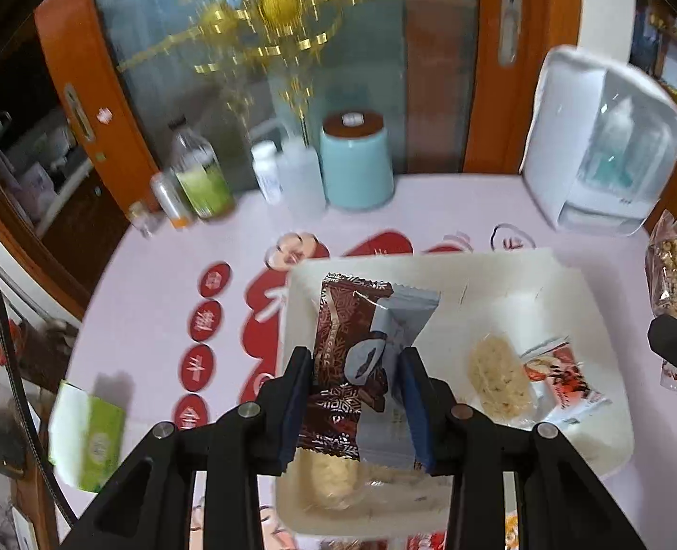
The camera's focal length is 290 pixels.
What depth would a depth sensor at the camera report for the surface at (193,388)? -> 30.8 centimeters.
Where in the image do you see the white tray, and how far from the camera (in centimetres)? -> (585,295), 22.8 centimeters
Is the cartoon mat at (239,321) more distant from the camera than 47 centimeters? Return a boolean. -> False
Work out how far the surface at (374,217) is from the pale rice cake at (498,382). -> 30.5 centimeters.
